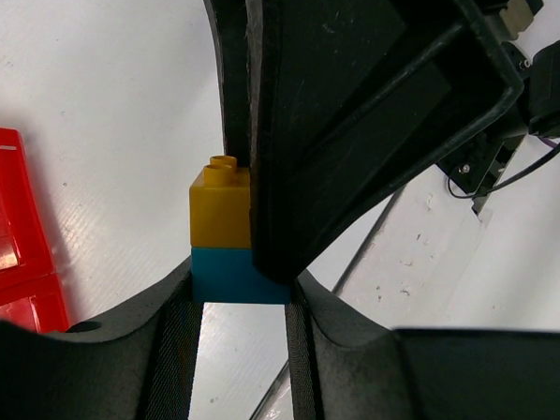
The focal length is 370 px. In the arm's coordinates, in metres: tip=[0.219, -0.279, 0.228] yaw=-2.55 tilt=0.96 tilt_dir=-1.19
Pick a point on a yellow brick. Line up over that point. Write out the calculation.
Yellow brick: pixel (219, 191)
Spot straight below the gripper: (244, 258)
Gap right in the image ≈ -0.017 m
Gap up in the image ≈ 0.023 m
Image right, in the arm's axes = (cos(yaw), sin(yaw)) = (cos(-2.55), sin(-2.55)) = (-0.830, -0.558)
Image up, in the arm's axes = (-sin(yaw), cos(yaw)) = (0.558, -0.830)
Move = gap right * image right + gap up * image up = -0.017 * (-0.830, -0.558) + 0.023 * (0.558, -0.830) = (0.027, -0.010) m
New position = tip + move = (0.219, -0.279) + (0.027, -0.010) = (0.246, -0.289) m
Distance to move = sqrt(0.027^2 + (-0.010)^2) = 0.029 m
Lined up already (within 0.02 m)? 0.029 >= 0.02, so no
